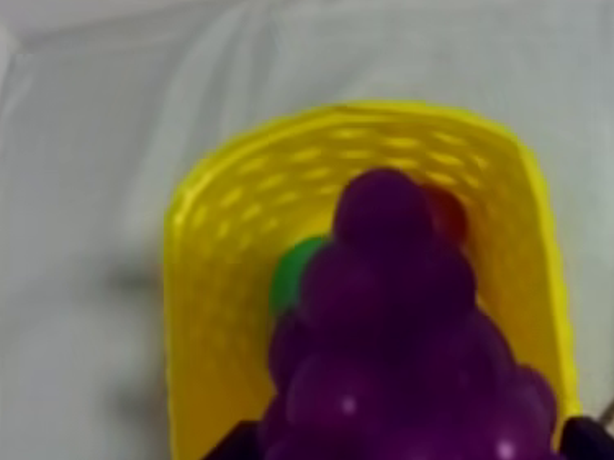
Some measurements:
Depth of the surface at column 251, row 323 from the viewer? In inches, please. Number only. 14
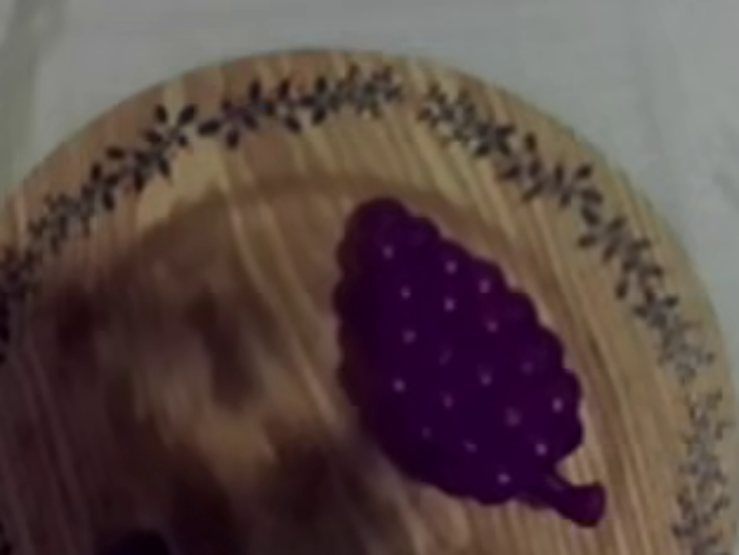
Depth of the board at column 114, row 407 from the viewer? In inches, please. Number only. 14
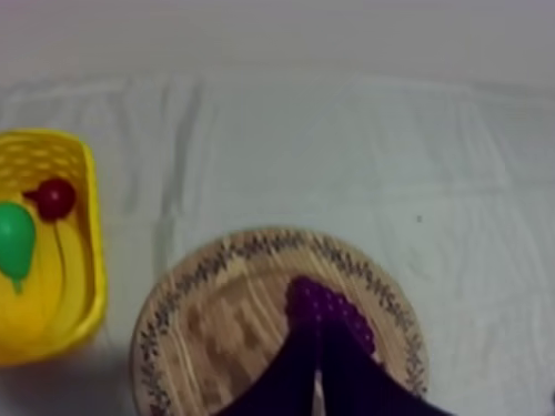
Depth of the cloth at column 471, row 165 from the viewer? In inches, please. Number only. 25
